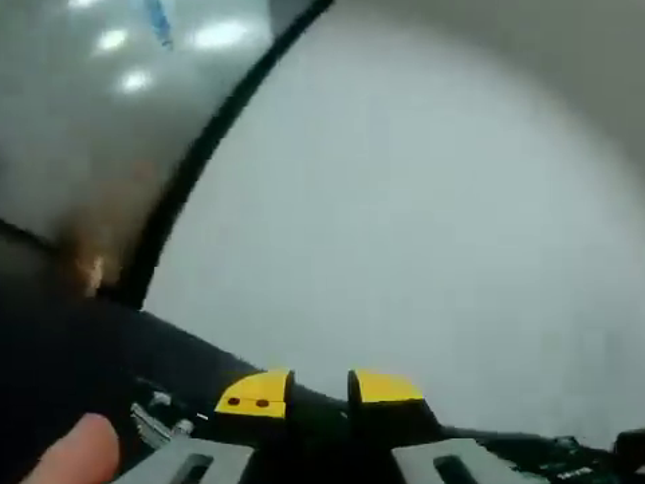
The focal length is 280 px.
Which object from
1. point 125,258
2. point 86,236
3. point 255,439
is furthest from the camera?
point 125,258

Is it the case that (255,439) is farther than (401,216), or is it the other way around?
(401,216)

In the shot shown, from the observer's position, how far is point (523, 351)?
2.050ft

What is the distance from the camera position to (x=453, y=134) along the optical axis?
2.689 feet

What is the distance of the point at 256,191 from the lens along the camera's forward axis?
2.380 ft

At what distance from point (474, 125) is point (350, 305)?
0.752m

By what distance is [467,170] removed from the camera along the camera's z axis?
0.780 metres

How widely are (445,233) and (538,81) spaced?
1.179m

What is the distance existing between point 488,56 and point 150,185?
1.501 metres

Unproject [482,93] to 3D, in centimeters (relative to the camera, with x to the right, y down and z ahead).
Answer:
(63.6, -60.4, 90.2)

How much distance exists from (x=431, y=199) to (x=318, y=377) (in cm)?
54.9

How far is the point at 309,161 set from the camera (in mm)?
757

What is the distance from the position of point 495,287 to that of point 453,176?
0.347 m

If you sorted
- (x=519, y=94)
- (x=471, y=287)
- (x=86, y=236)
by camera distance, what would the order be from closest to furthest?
1. (x=86, y=236)
2. (x=471, y=287)
3. (x=519, y=94)

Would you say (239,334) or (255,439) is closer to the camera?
(255,439)

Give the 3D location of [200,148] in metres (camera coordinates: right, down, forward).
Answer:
(-0.352, -0.270, 0.736)

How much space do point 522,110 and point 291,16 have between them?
3.389 ft

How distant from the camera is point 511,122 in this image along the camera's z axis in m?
0.869

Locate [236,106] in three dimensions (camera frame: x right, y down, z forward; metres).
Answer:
(-0.272, -0.425, 0.798)

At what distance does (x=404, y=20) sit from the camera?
3.378 ft

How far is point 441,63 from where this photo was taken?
93.5 cm

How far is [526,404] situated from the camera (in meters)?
0.576
